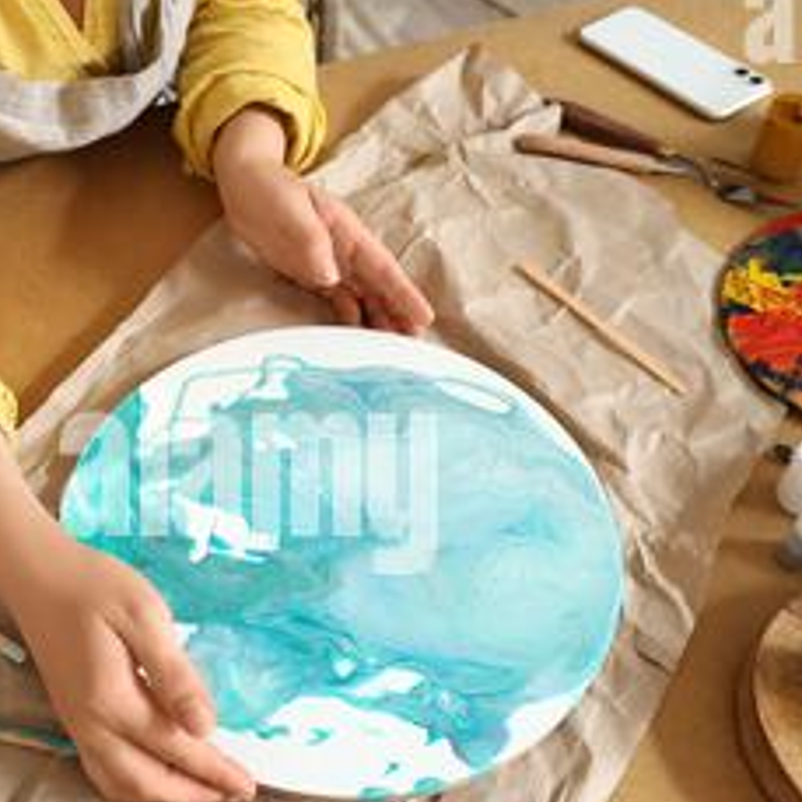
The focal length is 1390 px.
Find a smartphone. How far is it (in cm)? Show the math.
Location: (677, 64)
Opposite edges: (590, 26), (761, 99)
Size in the image = √((761 − 590)² + (99 − 26)²) = 186 px
Real size ≈ 13.2 cm
Depth = focal length × real size / size in the image = 1390 × 13.2 / 186 = 98.6 cm
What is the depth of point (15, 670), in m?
0.71
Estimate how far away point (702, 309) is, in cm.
85.3
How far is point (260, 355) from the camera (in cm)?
81.1
